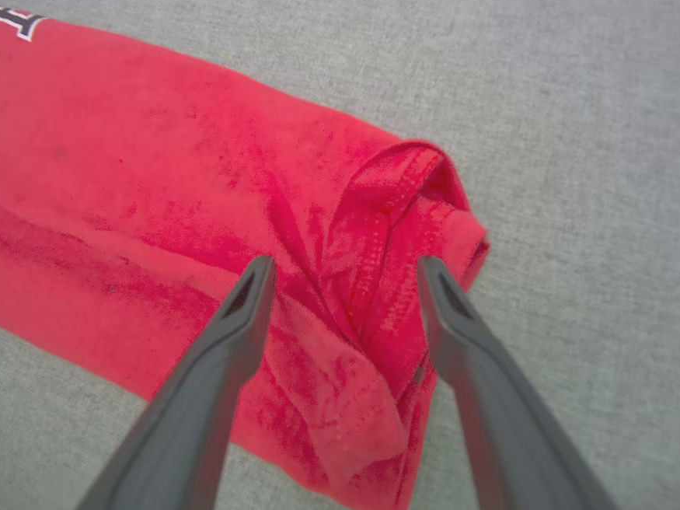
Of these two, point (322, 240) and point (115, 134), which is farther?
point (115, 134)

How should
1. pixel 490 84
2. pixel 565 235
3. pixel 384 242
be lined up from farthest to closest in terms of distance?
pixel 490 84
pixel 565 235
pixel 384 242

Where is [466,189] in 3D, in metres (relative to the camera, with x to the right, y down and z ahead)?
(0.048, -0.025, 0.145)

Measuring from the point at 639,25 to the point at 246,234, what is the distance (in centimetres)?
19.6

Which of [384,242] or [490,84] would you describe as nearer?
[384,242]

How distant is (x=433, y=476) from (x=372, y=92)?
0.148m

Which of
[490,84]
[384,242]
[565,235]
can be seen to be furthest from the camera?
[490,84]

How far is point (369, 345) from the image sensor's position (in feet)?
0.383

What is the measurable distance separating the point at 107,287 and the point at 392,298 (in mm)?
114

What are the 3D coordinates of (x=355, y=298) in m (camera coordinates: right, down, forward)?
(0.005, 0.013, 0.117)

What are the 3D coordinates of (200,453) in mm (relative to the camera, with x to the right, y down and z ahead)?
(-24, 33, 64)

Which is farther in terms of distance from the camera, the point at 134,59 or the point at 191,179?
the point at 134,59

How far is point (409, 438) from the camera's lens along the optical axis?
0.120 metres

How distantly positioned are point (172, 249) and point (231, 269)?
2.5cm

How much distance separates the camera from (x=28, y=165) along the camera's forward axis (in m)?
0.157

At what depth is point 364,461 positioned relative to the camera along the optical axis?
0.366 ft

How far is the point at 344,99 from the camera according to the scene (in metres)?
0.161

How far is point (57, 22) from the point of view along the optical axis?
182mm

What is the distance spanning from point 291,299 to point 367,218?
0.114 ft

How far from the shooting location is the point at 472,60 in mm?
162

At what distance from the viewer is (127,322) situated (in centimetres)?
14.7

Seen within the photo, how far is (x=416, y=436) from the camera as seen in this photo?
120 mm

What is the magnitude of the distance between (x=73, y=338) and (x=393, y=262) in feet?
0.428
